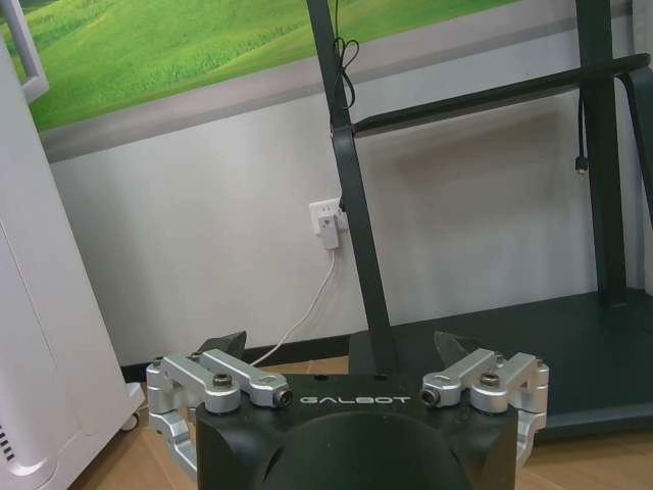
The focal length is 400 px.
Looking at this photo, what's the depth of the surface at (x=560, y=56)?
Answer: About 87.5 cm from the camera.
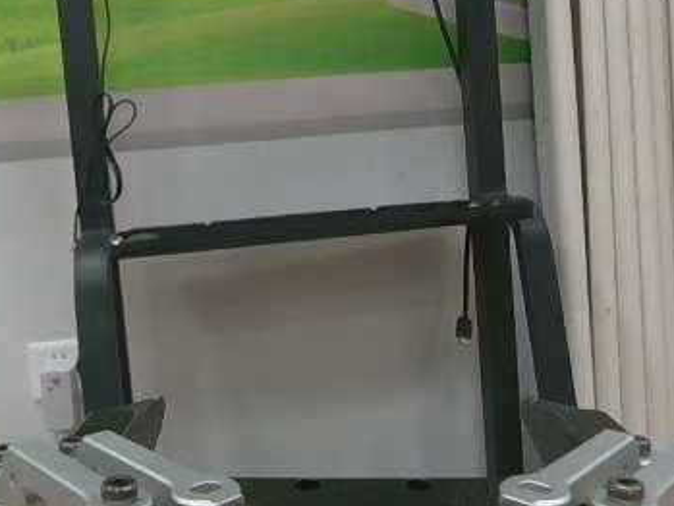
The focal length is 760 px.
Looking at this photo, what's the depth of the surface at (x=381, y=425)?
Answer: About 115.5 cm from the camera.
